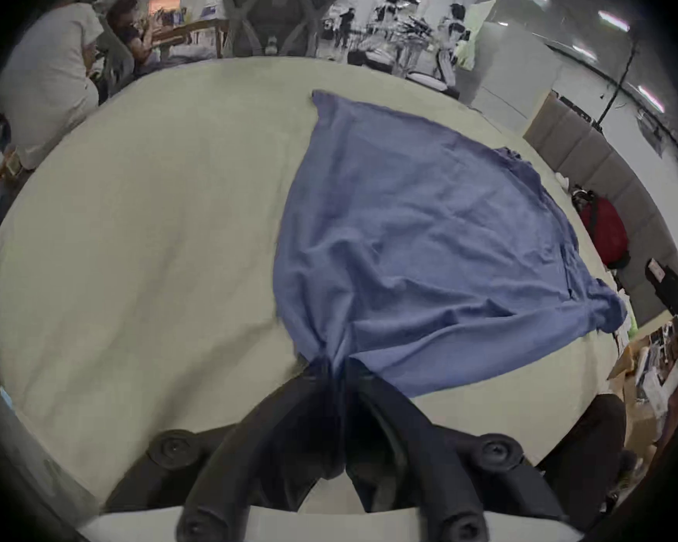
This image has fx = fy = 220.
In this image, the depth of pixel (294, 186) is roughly 7.7 inches.
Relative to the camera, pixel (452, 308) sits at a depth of 5.9 inches.
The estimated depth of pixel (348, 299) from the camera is 5.5 inches.
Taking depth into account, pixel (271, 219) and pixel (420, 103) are 23.8 inches apart.
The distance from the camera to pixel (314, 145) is 9.3 inches.
